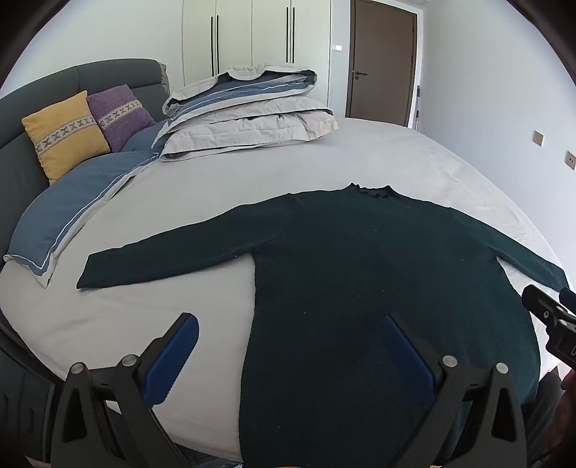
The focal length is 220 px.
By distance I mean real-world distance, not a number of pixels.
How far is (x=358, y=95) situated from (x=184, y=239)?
2985mm

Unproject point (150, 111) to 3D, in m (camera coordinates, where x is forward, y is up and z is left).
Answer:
(1.128, 0.986, 0.982)

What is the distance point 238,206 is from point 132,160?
0.669m

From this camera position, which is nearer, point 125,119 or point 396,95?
point 125,119

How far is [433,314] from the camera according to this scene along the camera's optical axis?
0.234 meters

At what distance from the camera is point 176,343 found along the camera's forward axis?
0.268 feet

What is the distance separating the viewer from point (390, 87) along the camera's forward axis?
6.890 ft

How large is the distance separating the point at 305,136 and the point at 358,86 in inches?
93.34

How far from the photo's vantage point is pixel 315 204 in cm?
42.7

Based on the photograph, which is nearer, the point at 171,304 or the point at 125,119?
the point at 171,304

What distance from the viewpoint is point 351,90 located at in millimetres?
2244

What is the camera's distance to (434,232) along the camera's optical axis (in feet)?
1.198

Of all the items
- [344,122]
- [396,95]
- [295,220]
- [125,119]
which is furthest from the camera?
[396,95]

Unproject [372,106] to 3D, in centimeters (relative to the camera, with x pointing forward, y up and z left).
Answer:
(234.3, 191.4, -112.5)

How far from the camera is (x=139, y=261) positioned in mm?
317

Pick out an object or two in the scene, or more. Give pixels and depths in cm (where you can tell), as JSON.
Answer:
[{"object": "blue pillow", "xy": [83, 202]}, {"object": "purple cushion", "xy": [121, 115], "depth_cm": 80.0}, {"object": "dark headboard", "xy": [43, 83]}, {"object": "dark green long-sleeved sweater", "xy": [360, 259], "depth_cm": 31.5}, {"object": "grey bed sheet", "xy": [216, 187], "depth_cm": 52.6}, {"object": "yellow cushion", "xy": [65, 133]}]

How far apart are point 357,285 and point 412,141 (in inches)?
43.21

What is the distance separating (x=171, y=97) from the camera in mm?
767
